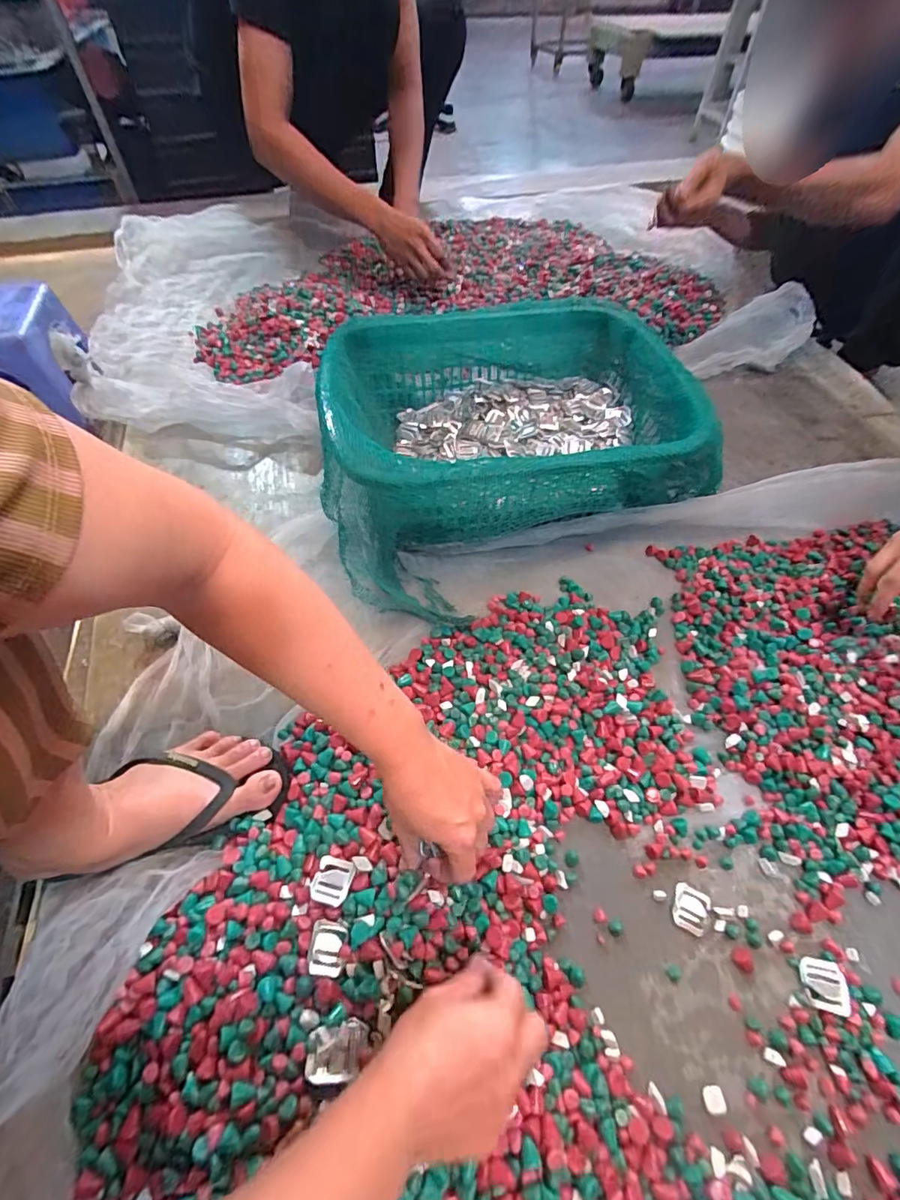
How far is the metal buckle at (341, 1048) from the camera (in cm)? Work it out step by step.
Edge pixels: (342, 1022), (341, 1086)
True span ~ 4.6 cm
Span in the image = sqrt((342 - 341)**2 + (1086 - 1022)**2) = 64 px
Focal length ~ 500 px
Depth = focal length * true span / span in the image = 500 * 4.6 / 64 = 35.9 cm
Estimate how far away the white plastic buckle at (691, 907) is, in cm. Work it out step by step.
Edge pixels: (691, 886), (691, 935)
True span ~ 4.3 cm
Span in the image = 935 - 886 = 49 px
Depth = focal length * true span / span in the image = 500 * 4.3 / 49 = 43.9 cm
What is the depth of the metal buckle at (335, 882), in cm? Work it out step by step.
Edge pixels: (340, 858), (322, 905)
True span ~ 4.1 cm
Span in the image = sqrt((340 - 322)**2 + (905 - 858)**2) = 50 px
Depth = focal length * true span / span in the image = 500 * 4.1 / 50 = 41.0 cm
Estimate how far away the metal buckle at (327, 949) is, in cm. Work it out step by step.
Edge pixels: (330, 921), (323, 978)
True span ~ 4.5 cm
Span in the image = sqrt((330 - 323)**2 + (978 - 921)**2) = 57 px
Depth = focal length * true span / span in the image = 500 * 4.5 / 57 = 39.5 cm
